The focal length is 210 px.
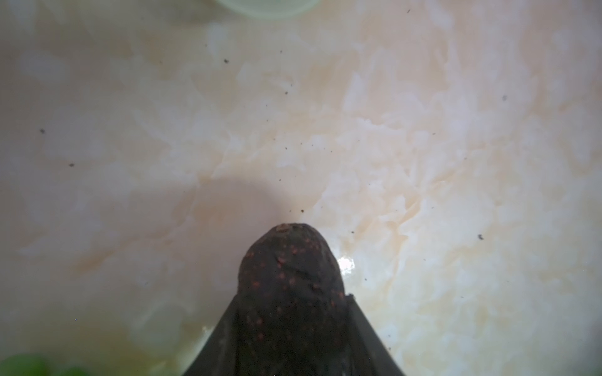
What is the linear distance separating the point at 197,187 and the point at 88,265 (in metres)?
0.058

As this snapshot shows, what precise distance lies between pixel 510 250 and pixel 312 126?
0.185m

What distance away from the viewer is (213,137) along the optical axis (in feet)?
0.367

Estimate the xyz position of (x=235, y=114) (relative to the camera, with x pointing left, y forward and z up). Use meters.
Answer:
(0.032, 0.114, 0.037)

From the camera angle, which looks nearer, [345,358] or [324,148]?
[345,358]

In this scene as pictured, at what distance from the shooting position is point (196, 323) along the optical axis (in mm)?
111

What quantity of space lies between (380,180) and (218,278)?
0.365 feet

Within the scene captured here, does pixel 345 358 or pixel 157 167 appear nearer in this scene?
pixel 345 358

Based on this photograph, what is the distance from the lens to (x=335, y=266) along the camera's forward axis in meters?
0.084

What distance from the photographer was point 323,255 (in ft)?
0.269

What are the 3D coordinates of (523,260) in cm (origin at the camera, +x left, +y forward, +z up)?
(-18.6, 17.1, -5.6)

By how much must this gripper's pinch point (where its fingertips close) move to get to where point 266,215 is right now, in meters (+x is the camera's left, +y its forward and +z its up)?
(0.015, 0.025, 0.036)

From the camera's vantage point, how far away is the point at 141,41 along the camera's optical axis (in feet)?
0.338

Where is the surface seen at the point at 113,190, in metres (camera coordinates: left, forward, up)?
(0.087, 0.101, -0.001)

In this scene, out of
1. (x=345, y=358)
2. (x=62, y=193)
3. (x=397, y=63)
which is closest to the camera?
(x=345, y=358)

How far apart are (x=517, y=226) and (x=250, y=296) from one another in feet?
0.710

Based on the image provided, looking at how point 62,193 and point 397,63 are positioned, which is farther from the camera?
point 397,63

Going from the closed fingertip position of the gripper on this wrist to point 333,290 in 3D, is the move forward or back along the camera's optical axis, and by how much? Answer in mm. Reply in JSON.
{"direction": "back", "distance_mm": 18}

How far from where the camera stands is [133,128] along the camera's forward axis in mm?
103

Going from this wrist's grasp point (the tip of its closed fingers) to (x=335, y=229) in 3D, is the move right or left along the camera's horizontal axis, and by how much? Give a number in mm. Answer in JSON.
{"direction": "right", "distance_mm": 26}

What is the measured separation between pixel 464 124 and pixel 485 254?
94 millimetres

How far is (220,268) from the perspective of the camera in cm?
11.3

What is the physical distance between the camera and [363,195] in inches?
5.29

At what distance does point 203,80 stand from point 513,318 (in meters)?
0.276

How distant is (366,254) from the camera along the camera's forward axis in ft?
0.444

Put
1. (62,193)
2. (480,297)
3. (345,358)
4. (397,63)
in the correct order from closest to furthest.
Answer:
(345,358) < (62,193) < (397,63) < (480,297)

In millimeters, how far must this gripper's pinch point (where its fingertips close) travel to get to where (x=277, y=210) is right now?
47
